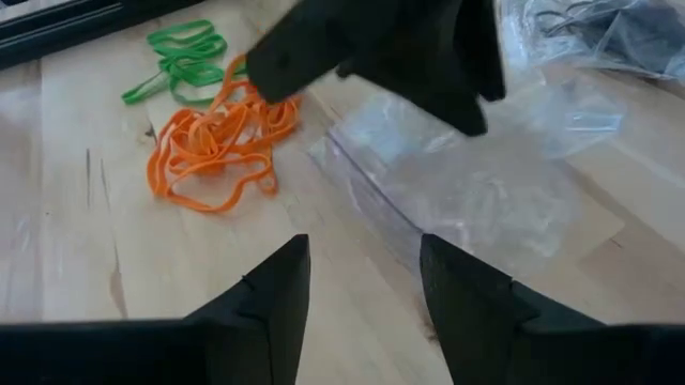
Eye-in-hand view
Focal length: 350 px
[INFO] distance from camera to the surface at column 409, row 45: 15cm
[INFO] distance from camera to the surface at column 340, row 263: 19cm
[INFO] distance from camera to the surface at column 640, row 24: 25cm
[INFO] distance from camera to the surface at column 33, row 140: 29cm
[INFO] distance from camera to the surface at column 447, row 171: 22cm
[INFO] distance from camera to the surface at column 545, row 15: 31cm
